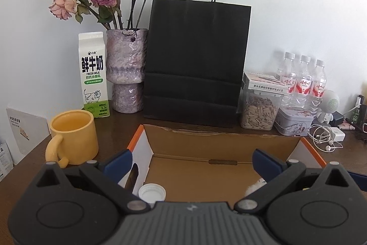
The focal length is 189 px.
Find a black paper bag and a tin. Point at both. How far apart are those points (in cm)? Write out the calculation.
Black paper bag: at (196, 61), depth ≈ 46.3 cm
Tin: at (293, 121), depth ≈ 47.1 cm
Gap across the image ≈ 31.2 cm
Depth gap = 47.1 − 46.3 = 0.8 cm
Total distance = √(gap across the image² + depth gap²) = √(31.2² + 0.8²) = 31.2 cm
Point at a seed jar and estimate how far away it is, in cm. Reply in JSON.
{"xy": [259, 112], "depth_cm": 48.6}
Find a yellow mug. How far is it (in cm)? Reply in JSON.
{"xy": [73, 136], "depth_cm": 27.6}
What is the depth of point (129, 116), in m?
0.51
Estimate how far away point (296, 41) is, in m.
0.52
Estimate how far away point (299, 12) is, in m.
0.48
